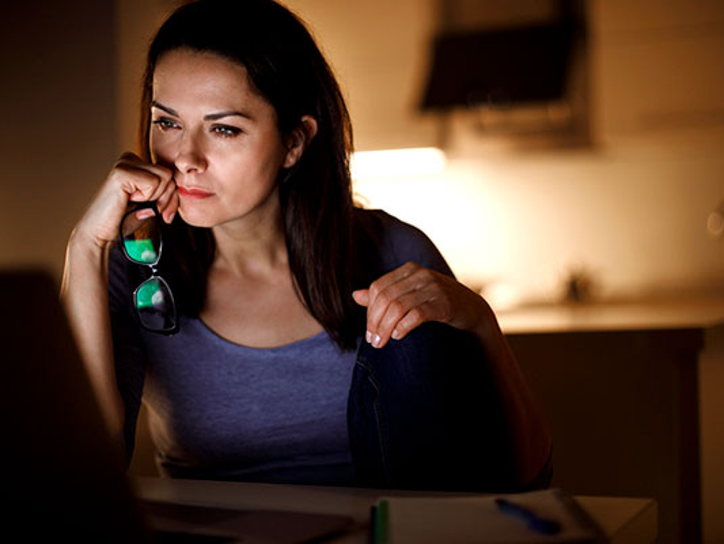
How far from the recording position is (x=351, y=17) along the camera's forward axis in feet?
11.6

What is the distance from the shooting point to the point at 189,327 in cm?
137

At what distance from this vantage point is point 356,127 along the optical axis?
3.58 m

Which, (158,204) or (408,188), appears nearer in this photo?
(158,204)

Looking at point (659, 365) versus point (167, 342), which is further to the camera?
point (659, 365)

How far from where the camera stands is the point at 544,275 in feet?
11.4

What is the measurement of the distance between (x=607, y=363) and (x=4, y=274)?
173 cm

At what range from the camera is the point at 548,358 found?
6.68 feet

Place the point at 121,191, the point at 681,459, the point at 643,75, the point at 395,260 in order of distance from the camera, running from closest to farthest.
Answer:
the point at 121,191 → the point at 395,260 → the point at 681,459 → the point at 643,75

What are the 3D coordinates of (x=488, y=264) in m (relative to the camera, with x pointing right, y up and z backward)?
(0.52, 0.03, -3.58)

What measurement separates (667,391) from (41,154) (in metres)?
2.79

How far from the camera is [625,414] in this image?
198 cm

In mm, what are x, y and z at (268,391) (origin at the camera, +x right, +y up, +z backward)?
(-144, -182, -1342)

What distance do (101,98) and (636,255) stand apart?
2292 millimetres

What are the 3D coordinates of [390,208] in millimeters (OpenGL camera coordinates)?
(123, 272, -3764)

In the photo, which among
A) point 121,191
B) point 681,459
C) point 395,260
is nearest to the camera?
point 121,191

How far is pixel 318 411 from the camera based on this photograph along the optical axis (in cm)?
134

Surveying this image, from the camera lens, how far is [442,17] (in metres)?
3.40

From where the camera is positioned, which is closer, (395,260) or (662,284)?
(395,260)

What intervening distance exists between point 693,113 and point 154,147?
7.87 feet

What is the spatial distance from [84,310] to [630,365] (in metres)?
1.27

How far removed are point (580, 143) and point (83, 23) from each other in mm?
2134

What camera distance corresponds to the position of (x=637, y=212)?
3.37 meters
